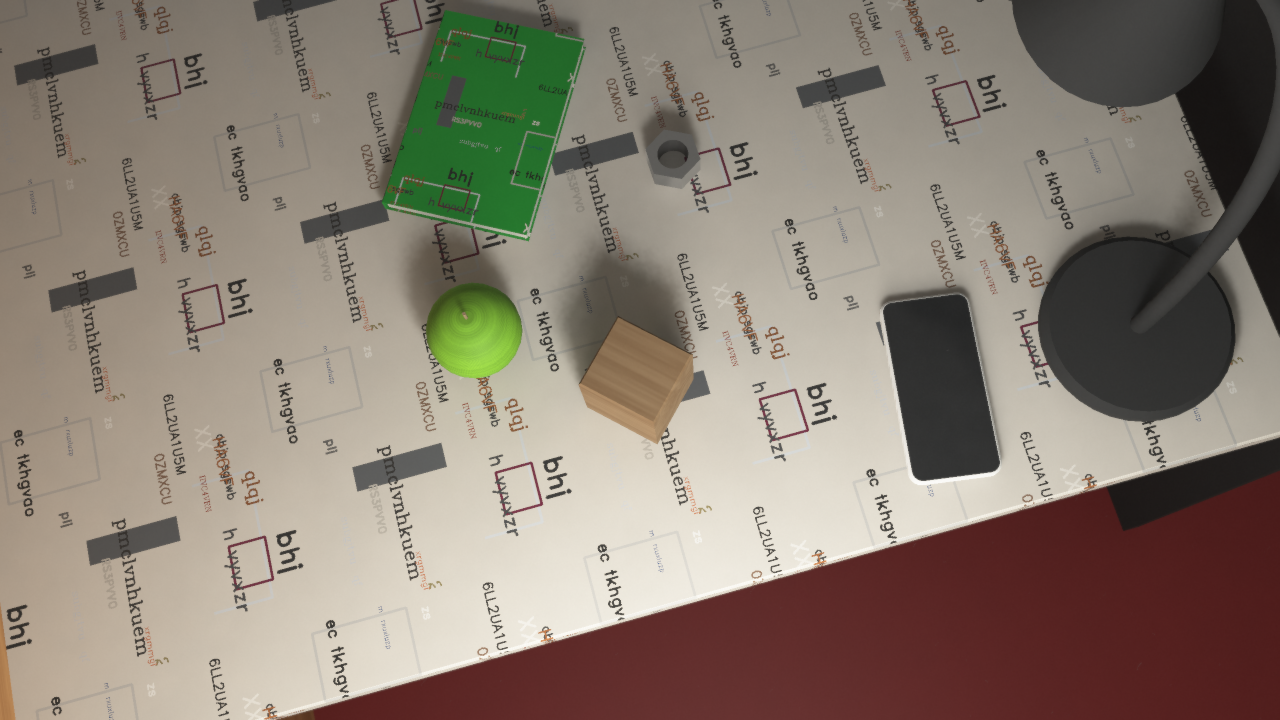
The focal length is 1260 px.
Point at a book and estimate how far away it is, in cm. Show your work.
Position in the image: (485, 125)
Endpoints: (414, 103), (556, 144)
Size in pixels = sqrt((556 - 414)^2 + (144 - 103)^2) = 148 px
True size ≈ 12.2 cm
Distance = focal length * true size / size in pixels = 1260 * 12.2 / 148 = 103.9 cm
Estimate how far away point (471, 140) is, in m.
1.00
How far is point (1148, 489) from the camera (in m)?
1.51
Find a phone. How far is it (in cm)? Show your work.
Position in the image: (939, 389)
Endpoints: (923, 297), (957, 480)
Size in pixels = sqrt((957 - 923)^2 + (480 - 297)^2) = 186 px
True size ≈ 14.1 cm
Distance = focal length * true size / size in pixels = 1260 * 14.1 / 186 = 95.5 cm
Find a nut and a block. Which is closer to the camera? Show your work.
Nut: at (673, 144), depth ≈ 99.8 cm
Block: at (637, 379), depth ≈ 88.5 cm
Compare the depths: 88.5 < 99.8
Answer: block
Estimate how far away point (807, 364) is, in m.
0.96
